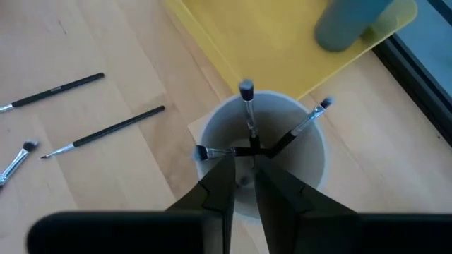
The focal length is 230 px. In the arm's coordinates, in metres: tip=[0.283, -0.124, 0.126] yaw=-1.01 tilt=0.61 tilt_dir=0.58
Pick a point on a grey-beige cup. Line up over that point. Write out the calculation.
Grey-beige cup: at (311, 173)
Where the gripper would land: (236, 174)
Error right in the picture: about 0.044 m
Error up in the picture: about -0.003 m
Picture right, in the arm's axes = (cos(yaw), sin(yaw)) = (cos(-1.01), sin(-1.01)) = (0.532, -0.847)
Picture up, in the arm's axes = (-sin(yaw), cos(yaw)) = (0.847, 0.532)
Move = error right * picture right + error up * picture up = 0.044 * (0.532, -0.847) + (-0.003) * (0.847, 0.532) = (0.021, -0.039) m
New position = tip + move = (0.283, -0.124) + (0.021, -0.039) = (0.304, -0.163) m
Length of the move = sqrt(0.021^2 + (-0.039)^2) = 0.044 m
Lined up to begin with (within 0.02 m)? 0.044 >= 0.02, so no
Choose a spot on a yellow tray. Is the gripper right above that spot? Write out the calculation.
Yellow tray: at (254, 42)
Where the gripper would land: (236, 174)
Error right in the picture: about 0.023 m
Error up in the picture: about 0.158 m
Picture right, in the arm's axes = (cos(yaw), sin(yaw)) = (cos(-1.01), sin(-1.01)) = (0.532, -0.847)
Picture up, in the arm's axes = (-sin(yaw), cos(yaw)) = (0.847, 0.532)
Move = error right * picture right + error up * picture up = 0.023 * (0.532, -0.847) + 0.158 * (0.847, 0.532) = (0.146, 0.065) m
New position = tip + move = (0.283, -0.124) + (0.146, 0.065) = (0.429, -0.059) m
Length of the move = sqrt(0.146^2 + 0.065^2) = 0.160 m
Lined up (within 0.02 m)? 0.160 >= 0.02, so no
